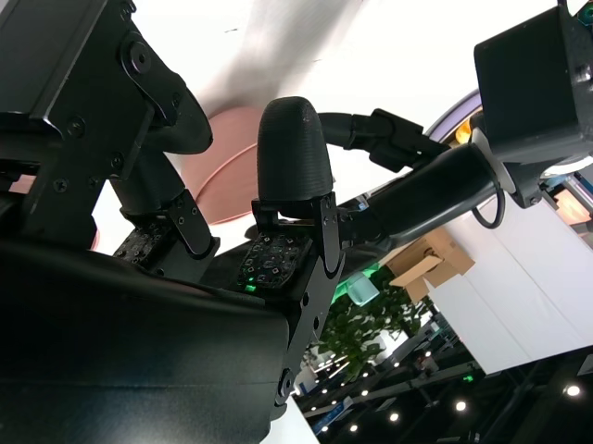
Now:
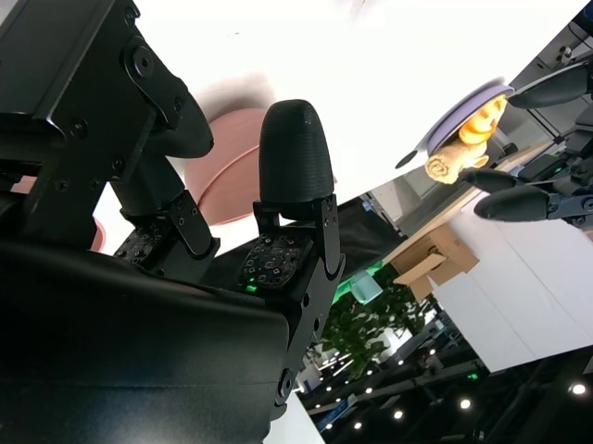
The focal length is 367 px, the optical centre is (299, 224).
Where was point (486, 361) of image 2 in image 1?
[482, 363]
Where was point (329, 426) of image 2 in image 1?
[325, 429]
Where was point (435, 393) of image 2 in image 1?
[430, 395]
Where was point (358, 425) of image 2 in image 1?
[353, 428]
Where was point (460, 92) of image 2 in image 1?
[457, 94]
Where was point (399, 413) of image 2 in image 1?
[395, 416]
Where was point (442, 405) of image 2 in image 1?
[438, 407]
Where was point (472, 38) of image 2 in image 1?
[469, 39]
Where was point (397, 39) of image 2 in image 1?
[395, 39]
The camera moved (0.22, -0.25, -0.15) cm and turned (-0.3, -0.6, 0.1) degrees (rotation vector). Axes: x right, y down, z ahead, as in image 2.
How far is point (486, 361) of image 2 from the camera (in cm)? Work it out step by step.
In image 1: (482, 363)
Lens distortion: small
Without the rotation = (482, 363) rotated by (0.3, 0.6, -0.1) degrees = (487, 361)
Parallax in x = 487 - 486 = 1 px, too small to triangulate
Depth by eye ≈ 216.6 cm
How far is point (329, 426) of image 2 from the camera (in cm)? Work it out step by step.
In image 1: (325, 429)
Lens distortion: small
Without the rotation = (325, 429) rotated by (0.3, 0.6, -0.1) degrees = (329, 427)
Parallax in y = 427 - 426 = 1 px, too small to triangulate
Depth by eye ≈ 421.1 cm
